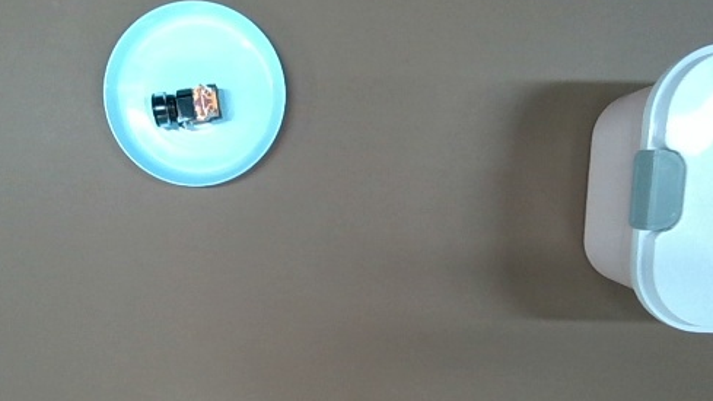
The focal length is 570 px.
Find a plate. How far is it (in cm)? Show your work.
Pixel: (250, 139)
Edges: (195, 0), (195, 187)
Apparent span = 187 − 0 = 187 px
Actual span ≈ 18.8 cm
Distance = focal length × actual span ÷ apparent span = 570 × 18.8 ÷ 187 = 57.3 cm
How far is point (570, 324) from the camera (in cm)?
62.7
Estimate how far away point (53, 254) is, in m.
0.61
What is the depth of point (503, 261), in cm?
61.7
